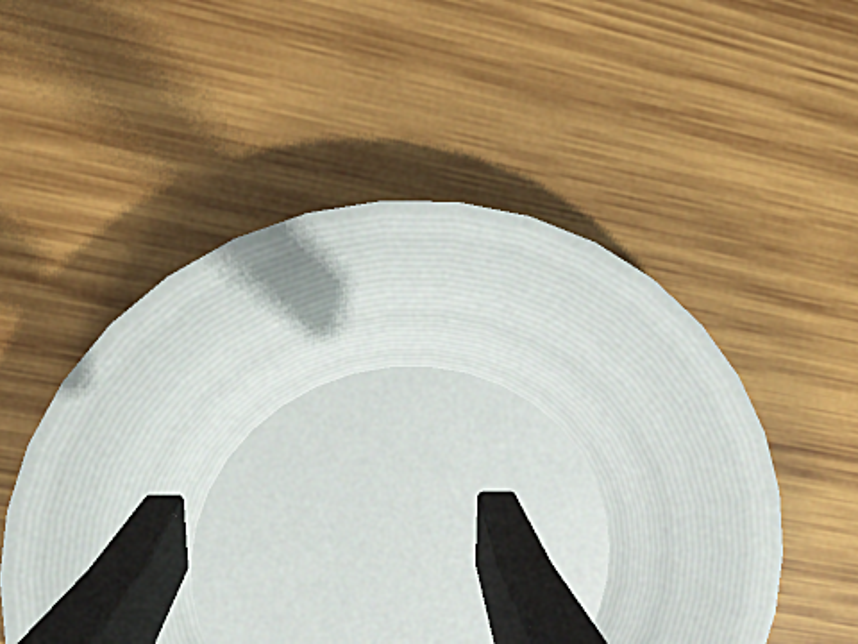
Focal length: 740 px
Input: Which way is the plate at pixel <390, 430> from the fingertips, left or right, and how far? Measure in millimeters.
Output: Looks like 14 mm right.
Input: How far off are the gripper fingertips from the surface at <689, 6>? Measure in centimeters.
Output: That's about 16.9 cm.
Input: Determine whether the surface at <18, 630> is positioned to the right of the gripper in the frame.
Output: No.
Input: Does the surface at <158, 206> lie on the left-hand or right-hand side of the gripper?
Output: For the surface at <158, 206>, it's left.
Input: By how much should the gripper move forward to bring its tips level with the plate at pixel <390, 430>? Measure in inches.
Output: That'd be 2.2 in.
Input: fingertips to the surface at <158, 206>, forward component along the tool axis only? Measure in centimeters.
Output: The surface at <158, 206> is 5.8 cm ahead.
